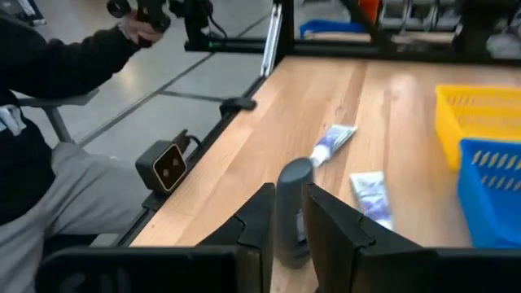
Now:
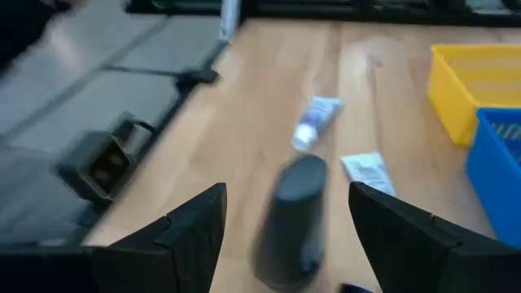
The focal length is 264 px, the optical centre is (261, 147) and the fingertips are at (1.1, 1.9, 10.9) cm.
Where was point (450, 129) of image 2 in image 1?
[448, 157]
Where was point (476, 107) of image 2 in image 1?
[461, 137]
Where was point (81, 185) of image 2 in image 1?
[151, 179]
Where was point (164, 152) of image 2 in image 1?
[208, 161]
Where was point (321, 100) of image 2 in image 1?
[339, 127]
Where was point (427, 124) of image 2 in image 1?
[430, 151]
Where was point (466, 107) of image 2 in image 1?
[457, 137]
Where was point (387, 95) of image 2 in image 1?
[399, 125]
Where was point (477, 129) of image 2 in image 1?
[462, 157]
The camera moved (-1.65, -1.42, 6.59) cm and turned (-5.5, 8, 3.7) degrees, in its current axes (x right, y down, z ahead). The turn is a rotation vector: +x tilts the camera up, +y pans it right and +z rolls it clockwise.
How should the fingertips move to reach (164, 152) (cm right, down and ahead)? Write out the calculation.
Match in image 1: (208, 161)
Lens distortion: small
Without the rotation = (208, 161) rotated by (5.5, -8, -3.7) degrees = (169, 140)
Disparity in y = 140 - 152 = -12 px
Pixels from centre = 140 - 147 = -7 px
Depth = (focal length × move down - pixels from centre × move ahead) / disparity = (264 × (-1.42) - (-7) × 6.59) / (-12) = (-374.88 - (-46.13)) / (-12) = -328.75 / (-12) = 27.4 cm
Right of the camera = (x - centre x) × depth / focal length = (164 - 261) × 27.4 / 264 = -10.1 cm
Down from the camera = (y - centre y) × depth / focal length = (152 - 147) × 27.4 / 264 = 0.5 cm
From the fingertips = (right, down, depth) - fingertips = (-10.1, 0.5, 27.4) - (1.1, 1.9, 10.9) = (-11.2, -1.4, 16.5) cm
Is that point where the fingertips would close? no
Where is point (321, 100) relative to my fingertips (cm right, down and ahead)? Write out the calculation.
Match in image 1: (339, 127)
Lens distortion: small
Without the rotation = (339, 127) rotated by (5.5, -8, -3.7) degrees = (299, 98)
Disparity in x = 299 - 321 = -22 px
Pixels from centre = 299 - 261 = 38 px
Depth = (focal length × move right - pixels from centre × move ahead) / disparity = (264 × (-1.65) - 38 × 6.59) / (-22) = (-435.6 - 250.42) / (-22) = -686.02 / (-22) = 31.2 cm
Right of the camera = (x - centre x) × depth / focal length = (321 - 261) × 31.2 / 264 = 7.1 cm
Down from the camera = (y - centre y) × depth / focal length = (100 - 147) × 31.2 / 264 = -5.6 cm
From the fingertips = (right, down, depth) - fingertips = (7.1, -5.6, 31.2) - (1.1, 1.9, 10.9) = (6.0, -7.5, 20.3) cm
Is that point where the fingertips would close? no
